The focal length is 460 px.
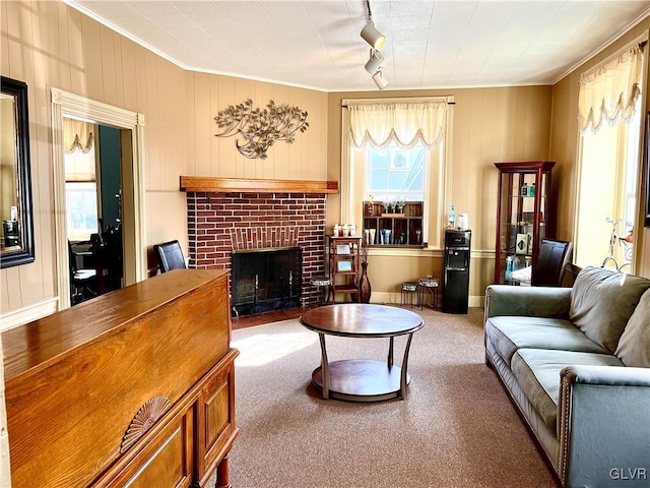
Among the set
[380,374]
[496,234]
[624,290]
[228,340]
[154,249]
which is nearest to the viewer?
[228,340]

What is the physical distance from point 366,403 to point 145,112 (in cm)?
306

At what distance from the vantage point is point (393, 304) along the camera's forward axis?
583cm

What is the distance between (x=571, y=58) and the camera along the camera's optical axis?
4371 millimetres

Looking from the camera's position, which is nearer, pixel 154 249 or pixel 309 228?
pixel 154 249

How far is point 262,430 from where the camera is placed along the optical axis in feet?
8.92

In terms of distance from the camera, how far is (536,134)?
17.5ft

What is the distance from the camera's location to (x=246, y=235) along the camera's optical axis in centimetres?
524

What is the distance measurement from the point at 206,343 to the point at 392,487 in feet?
3.82

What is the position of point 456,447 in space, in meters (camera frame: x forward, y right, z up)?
(2.54, 0.72, -1.12)

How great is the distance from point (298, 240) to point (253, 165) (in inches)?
41.1

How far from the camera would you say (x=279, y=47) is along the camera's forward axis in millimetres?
4102

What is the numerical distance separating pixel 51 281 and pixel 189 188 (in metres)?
1.95

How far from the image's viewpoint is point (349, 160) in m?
5.76

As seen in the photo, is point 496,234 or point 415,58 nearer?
point 415,58

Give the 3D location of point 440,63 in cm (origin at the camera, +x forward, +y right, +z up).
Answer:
(455, 114, 178)

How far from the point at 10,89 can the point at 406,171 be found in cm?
425

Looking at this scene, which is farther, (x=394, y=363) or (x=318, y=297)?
(x=318, y=297)

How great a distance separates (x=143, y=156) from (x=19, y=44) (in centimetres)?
145

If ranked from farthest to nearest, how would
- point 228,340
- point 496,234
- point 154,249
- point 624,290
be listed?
point 496,234, point 154,249, point 624,290, point 228,340

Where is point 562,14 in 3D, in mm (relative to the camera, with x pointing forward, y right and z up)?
(3330, 1710, 1652)

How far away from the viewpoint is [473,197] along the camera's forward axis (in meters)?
5.57

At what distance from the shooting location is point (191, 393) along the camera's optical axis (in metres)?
1.60
